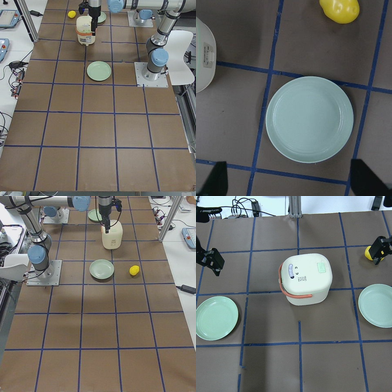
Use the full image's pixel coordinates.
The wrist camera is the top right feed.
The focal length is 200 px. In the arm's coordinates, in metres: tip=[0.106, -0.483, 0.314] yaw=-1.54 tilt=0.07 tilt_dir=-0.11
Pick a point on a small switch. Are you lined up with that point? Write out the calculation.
Small switch: at (210, 55)
Going straight down, the gripper lands at: (277, 112)
Error right in the picture ~ -0.128 m
Error up in the picture ~ 0.123 m
Picture right, in the arm's axes = (cos(yaw), sin(yaw)) = (cos(-1.54), sin(-1.54)) = (0.031, -1.000)
Picture up, in the arm's axes = (-sin(yaw), cos(yaw)) = (1.000, 0.031)
Move = error right * picture right + error up * picture up = -0.128 * (0.031, -1.000) + 0.123 * (1.000, 0.031) = (0.119, 0.132) m
New position = tip + move = (0.106, -0.483) + (0.119, 0.132) = (0.225, -0.351) m
Length of the move = sqrt(0.119**2 + 0.132**2) = 0.178 m
Lined up (within 0.02 m)? 0.178 >= 0.02, so no
